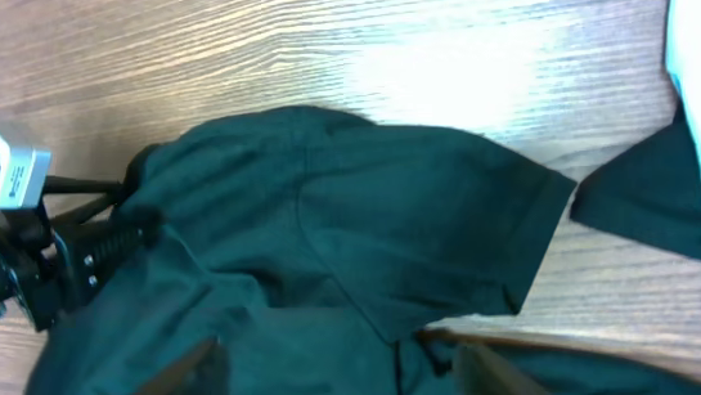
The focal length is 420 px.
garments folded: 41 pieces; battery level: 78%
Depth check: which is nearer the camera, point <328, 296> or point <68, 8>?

point <328, 296>

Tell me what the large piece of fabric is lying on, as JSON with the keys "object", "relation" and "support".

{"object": "large piece of fabric", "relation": "on", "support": "wood-grain surface"}

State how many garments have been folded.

41 pieces have been folded.

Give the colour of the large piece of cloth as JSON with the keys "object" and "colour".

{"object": "large piece of cloth", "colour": "dark teal"}

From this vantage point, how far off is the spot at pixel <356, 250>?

around 30.2 cm

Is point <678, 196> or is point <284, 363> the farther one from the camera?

point <284, 363>

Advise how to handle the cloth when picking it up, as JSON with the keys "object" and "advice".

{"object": "cloth", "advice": "Pinch it near an edge or corner and lift slowly so that it doesn't bunch up or snag."}

